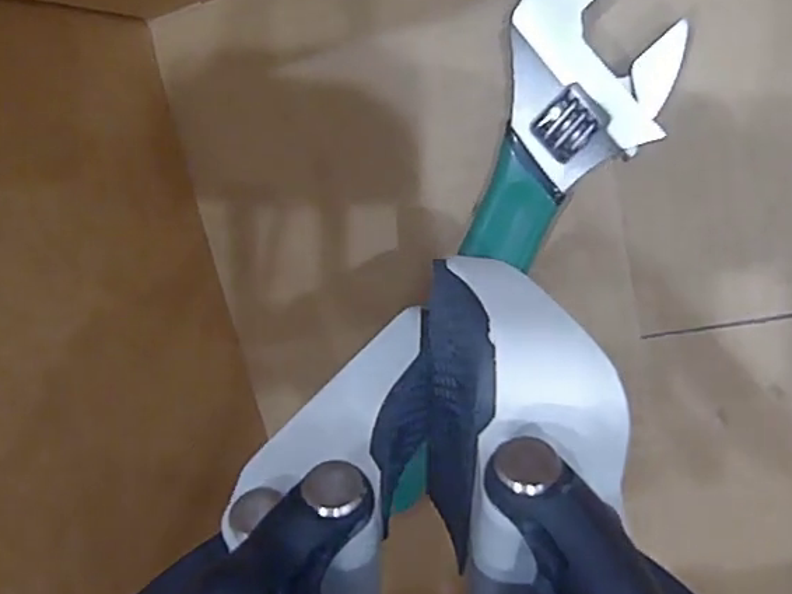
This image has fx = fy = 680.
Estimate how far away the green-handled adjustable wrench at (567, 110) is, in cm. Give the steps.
Real size ≈ 3.5 cm
Edges: (512, 98), (664, 132)
Apparent size = √((664 - 512)² + (132 - 98)²) = 156 px
Depth = focal length × real size / apparent size = 680 × 3.5 / 156 = 15.3 cm
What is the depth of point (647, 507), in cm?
18.7
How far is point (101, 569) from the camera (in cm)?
14.2
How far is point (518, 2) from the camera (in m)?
0.155
